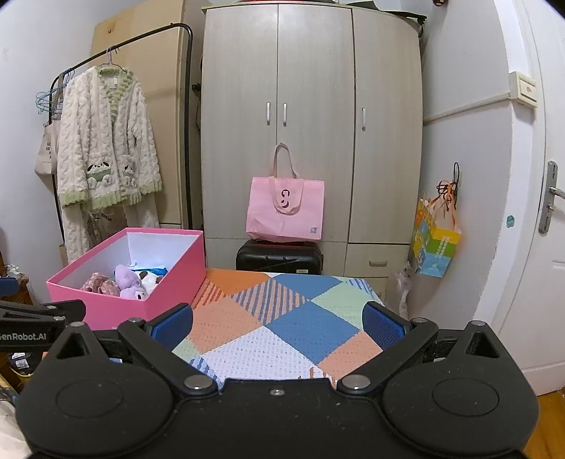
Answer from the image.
Say the depth of point (456, 292).
Options: 51.3 in | 30.8 in | 85.4 in
Answer:
30.8 in
Can you tell me whether point (277, 452) or point (250, 94) is closer to the camera?
Options: point (277, 452) | point (250, 94)
Answer:
point (277, 452)
Compared with point (362, 226), is point (291, 254) closer to the camera?
Options: Yes | No
Answer:
Yes
How far is point (241, 238) from me, looking through this camera?
Options: 50.0 in | 28.4 in | 16.1 in | 87.9 in
Answer:
50.0 in
What's the depth of point (406, 230) in this frame?
Options: 18.6 in | 30.1 in | 48.9 in
Answer:
48.9 in
